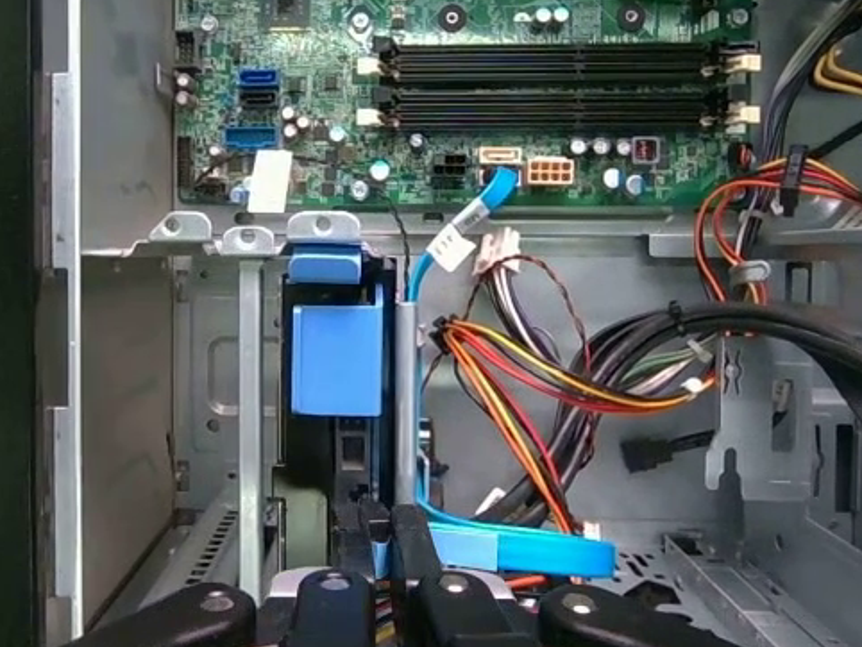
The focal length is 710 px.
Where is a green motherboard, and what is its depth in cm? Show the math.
Pixel: (406, 18)
Edge pixels: (177, 18), (752, 18)
Apparent size = 752 − 177 = 575 px
Real size ≈ 24.3 cm
Depth = focal length × real size ÷ apparent size = 710 × 24.3 ÷ 575 = 30.0 cm
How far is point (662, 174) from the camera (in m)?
0.30
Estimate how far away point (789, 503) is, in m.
0.27
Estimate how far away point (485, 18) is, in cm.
30.1
